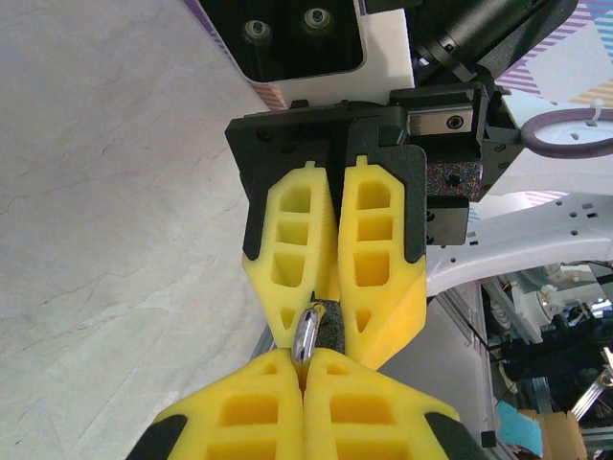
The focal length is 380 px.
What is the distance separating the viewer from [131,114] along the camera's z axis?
0.402 metres

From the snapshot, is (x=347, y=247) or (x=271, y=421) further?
(x=347, y=247)

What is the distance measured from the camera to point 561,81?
550 mm

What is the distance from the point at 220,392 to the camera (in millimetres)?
71

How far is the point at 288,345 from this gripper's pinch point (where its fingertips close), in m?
0.015

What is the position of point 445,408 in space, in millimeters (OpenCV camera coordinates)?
(25, 31, 65)

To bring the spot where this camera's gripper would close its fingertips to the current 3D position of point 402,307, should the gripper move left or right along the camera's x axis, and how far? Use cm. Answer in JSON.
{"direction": "right", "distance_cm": 2.8}

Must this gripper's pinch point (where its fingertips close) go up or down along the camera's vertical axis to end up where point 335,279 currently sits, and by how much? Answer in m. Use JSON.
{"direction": "up", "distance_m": 0.018}

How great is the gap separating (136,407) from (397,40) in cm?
30.2

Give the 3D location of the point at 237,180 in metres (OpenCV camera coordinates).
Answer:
(-0.083, -0.065, 0.488)

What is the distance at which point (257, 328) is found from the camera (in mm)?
410

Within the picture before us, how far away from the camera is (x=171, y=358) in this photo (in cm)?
32.4

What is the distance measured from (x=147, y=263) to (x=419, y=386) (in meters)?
0.482

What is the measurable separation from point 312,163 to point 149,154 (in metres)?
0.320

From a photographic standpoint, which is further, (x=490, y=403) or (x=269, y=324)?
(x=490, y=403)

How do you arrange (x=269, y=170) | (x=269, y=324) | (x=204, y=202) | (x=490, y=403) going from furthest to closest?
(x=490, y=403)
(x=204, y=202)
(x=269, y=170)
(x=269, y=324)

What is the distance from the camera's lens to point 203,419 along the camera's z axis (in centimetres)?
6.2

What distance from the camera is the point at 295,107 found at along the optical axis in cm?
15.5

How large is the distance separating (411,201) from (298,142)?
0.163 feet

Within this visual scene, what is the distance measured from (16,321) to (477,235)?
1.322 ft

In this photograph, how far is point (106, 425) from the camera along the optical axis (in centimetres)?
26.8

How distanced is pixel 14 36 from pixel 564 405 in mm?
3654

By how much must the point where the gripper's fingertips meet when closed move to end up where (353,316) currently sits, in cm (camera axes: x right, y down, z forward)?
(1.4, -1.1, 1.3)

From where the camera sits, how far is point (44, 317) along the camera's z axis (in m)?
0.266

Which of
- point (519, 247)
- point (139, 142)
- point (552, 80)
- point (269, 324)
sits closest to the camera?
point (269, 324)

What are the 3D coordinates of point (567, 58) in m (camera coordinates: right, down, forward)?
(0.379, -0.245, 0.529)

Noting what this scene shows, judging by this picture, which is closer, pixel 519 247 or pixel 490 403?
pixel 519 247
